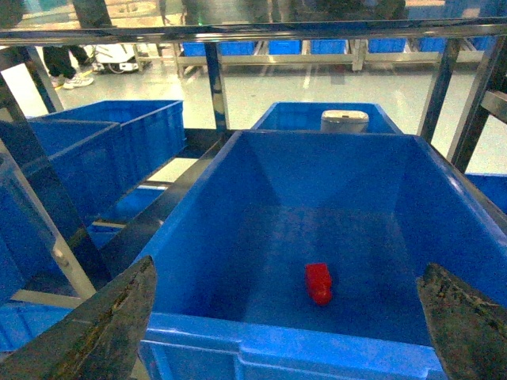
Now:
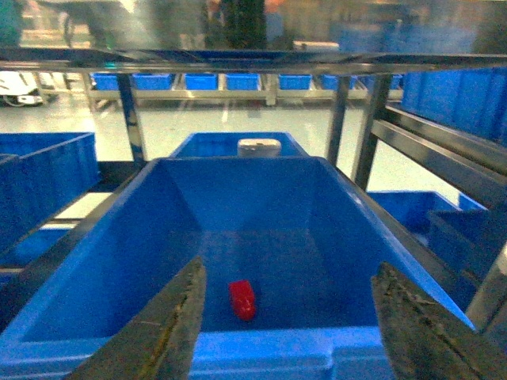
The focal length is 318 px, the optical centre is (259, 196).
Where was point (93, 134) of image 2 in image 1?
[181, 101]
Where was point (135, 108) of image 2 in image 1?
[220, 75]
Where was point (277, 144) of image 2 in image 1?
[365, 117]
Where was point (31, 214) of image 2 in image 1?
[128, 176]
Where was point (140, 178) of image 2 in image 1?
[224, 152]
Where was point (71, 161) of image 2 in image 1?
[162, 128]
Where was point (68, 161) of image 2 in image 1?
[159, 128]
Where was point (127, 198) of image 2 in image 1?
[211, 171]
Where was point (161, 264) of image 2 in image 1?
[239, 236]
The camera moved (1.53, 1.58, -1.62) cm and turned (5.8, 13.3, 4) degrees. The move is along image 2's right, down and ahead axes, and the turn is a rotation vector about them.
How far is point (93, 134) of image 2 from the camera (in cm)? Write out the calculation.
In image 1: (181, 101)
Lens distortion: small
Corrected for the turn = (181, 101) rotated by (-5.8, -13.3, -4) degrees = (94, 137)
Shift in y = 137 - 134 = 3 px, too small to triangulate
Depth ≈ 101.4 cm
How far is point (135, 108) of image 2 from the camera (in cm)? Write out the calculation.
In image 1: (220, 75)
Lens distortion: small
Corrected for the turn = (220, 75) rotated by (-5.8, -13.3, -4) degrees = (136, 110)
Shift in y = 110 - 108 = 2 px, too small to triangulate
Depth ≈ 97.6 cm
